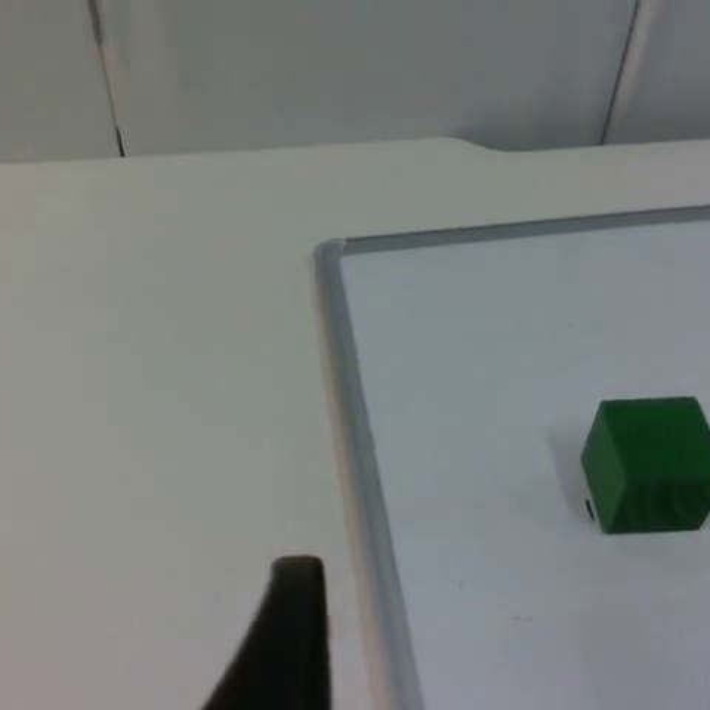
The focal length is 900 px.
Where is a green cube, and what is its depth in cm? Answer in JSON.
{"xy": [651, 459], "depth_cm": 44.0}
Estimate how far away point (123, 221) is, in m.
0.674
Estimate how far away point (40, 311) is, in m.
0.609
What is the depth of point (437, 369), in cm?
55.9
